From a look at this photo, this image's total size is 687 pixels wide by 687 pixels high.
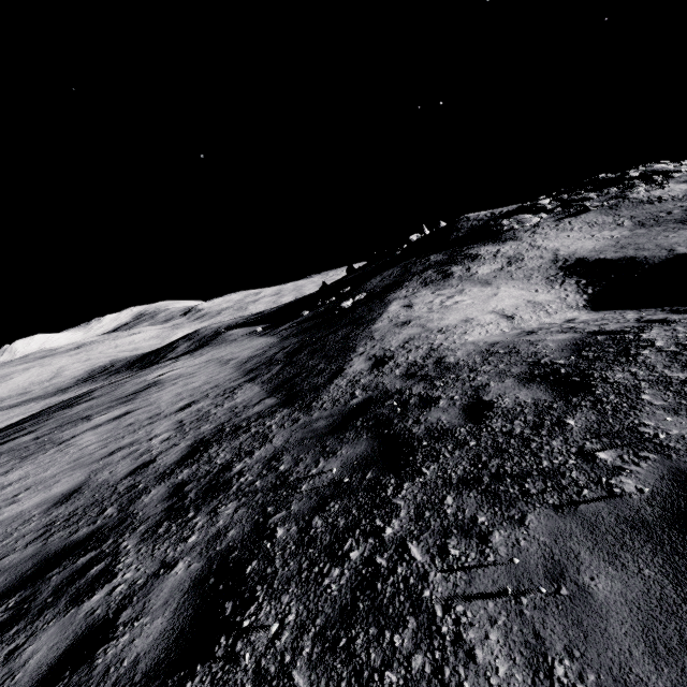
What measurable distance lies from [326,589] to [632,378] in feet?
12.0

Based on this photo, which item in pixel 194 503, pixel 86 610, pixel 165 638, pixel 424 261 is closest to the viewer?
pixel 165 638

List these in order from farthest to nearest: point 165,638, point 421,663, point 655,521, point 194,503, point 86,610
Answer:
point 194,503
point 86,610
point 165,638
point 655,521
point 421,663

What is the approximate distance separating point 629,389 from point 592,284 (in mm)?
10599

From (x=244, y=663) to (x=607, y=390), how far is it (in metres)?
3.89

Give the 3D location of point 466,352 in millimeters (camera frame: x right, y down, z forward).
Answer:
(2375, 176, 6637)

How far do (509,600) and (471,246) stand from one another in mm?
26414

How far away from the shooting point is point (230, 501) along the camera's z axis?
395cm

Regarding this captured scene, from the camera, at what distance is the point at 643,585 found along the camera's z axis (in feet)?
5.44

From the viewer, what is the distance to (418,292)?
15.9 meters

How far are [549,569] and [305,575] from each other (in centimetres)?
157

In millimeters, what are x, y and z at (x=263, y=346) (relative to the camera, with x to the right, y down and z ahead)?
(-4445, 149, 19094)

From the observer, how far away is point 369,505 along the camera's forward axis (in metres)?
3.00

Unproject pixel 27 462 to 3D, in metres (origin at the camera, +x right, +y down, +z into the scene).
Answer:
(-7.86, 2.95, 8.54)

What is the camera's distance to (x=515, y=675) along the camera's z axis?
149 centimetres

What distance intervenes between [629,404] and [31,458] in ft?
39.9

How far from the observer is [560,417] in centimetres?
334

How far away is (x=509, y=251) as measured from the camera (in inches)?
771

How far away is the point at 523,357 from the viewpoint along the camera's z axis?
530 centimetres

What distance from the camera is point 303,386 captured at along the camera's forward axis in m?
7.97

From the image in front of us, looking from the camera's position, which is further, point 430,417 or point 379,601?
point 430,417

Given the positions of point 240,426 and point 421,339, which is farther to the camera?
point 421,339

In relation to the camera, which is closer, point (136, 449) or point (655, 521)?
point (655, 521)
